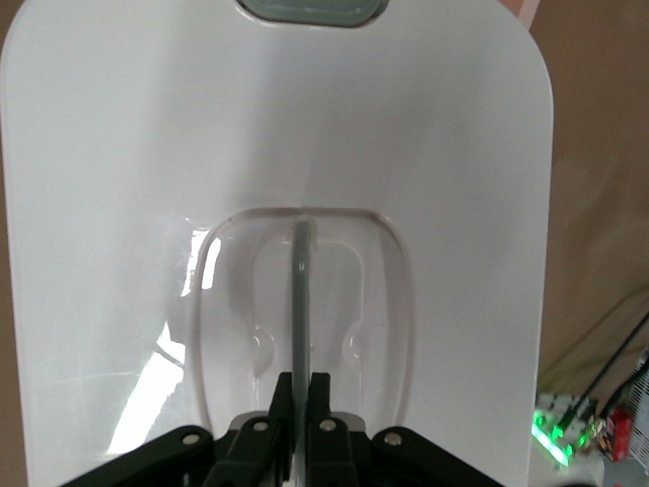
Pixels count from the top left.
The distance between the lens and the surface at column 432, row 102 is 7.2 inches.
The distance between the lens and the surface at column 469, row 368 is 8.1 inches.
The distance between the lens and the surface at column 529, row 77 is 7.0 inches.
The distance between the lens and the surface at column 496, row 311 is 7.8 inches.
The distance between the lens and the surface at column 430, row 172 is 7.5 inches.
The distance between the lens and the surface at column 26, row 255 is 6.2 inches.
